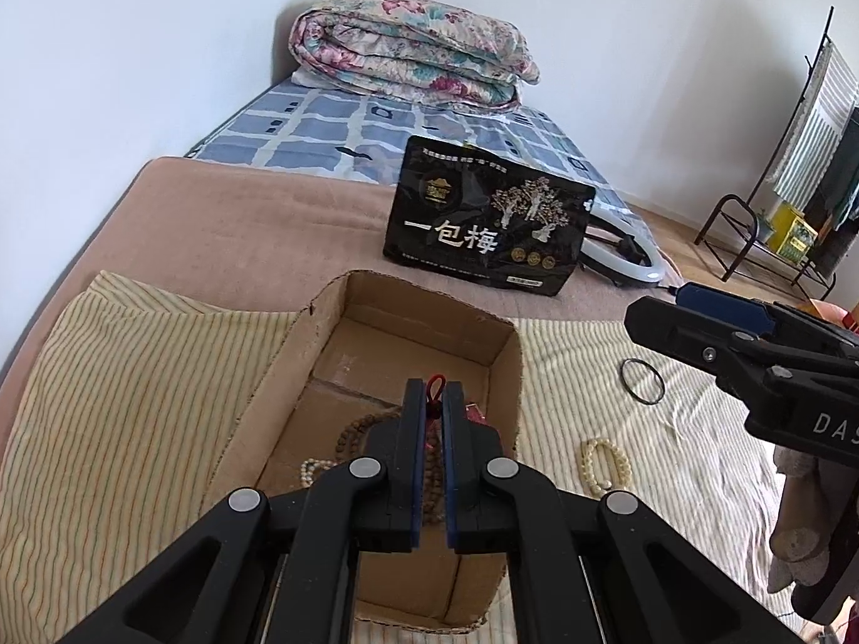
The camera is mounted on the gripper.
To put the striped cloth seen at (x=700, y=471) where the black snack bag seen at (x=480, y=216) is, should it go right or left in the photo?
left
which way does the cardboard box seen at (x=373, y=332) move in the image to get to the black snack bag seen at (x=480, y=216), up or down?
up
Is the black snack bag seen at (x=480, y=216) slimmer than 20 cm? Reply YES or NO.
YES
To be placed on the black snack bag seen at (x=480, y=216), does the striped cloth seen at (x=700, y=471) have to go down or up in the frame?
up
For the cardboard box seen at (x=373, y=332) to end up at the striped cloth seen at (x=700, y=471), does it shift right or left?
right
